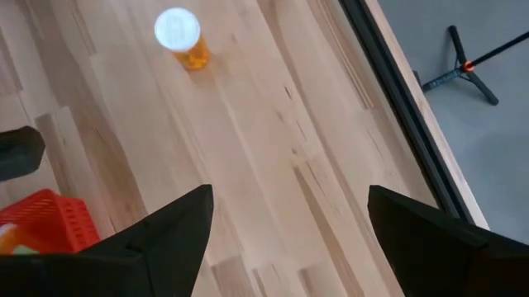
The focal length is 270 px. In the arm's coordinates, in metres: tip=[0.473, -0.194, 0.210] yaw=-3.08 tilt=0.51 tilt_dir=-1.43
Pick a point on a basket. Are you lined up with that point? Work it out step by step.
Basket: pixel (48, 214)
Going straight down, the gripper lands at: (285, 191)
Error right in the picture: about -0.259 m
Error up in the picture: about -0.026 m
Picture right, in the arm's axes = (cos(yaw), sin(yaw)) = (cos(-3.08), sin(-3.08)) = (-0.998, -0.062)
Picture up, in the arm's axes = (-sin(yaw), cos(yaw)) = (0.062, -0.998)
Move = error right * picture right + error up * picture up = -0.259 * (-0.998, -0.062) + (-0.026) * (0.062, -0.998) = (0.257, 0.042) m
Goal = tip + move = (0.473, -0.194) + (0.257, 0.042) = (0.730, -0.152) m
Distance to move = sqrt(0.257^2 + 0.042^2) = 0.260 m
Lined up (within 0.02 m)? 0.260 >= 0.02, so no
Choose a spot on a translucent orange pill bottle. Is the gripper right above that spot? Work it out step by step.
Translucent orange pill bottle: pixel (177, 25)
Going straight down, the gripper lands at: (285, 191)
Error right in the picture: about -0.108 m
Error up in the picture: about 0.164 m
Picture right, in the arm's axes = (cos(yaw), sin(yaw)) = (cos(-3.08), sin(-3.08)) = (-0.998, -0.062)
Picture up, in the arm's axes = (-sin(yaw), cos(yaw)) = (0.062, -0.998)
Move = error right * picture right + error up * picture up = -0.108 * (-0.998, -0.062) + 0.164 * (0.062, -0.998) = (0.118, -0.157) m
Goal = tip + move = (0.473, -0.194) + (0.118, -0.157) = (0.591, -0.351) m
Distance to move = sqrt(0.118^2 + (-0.157)^2) = 0.196 m
Lined up (within 0.02 m)? 0.196 >= 0.02, so no
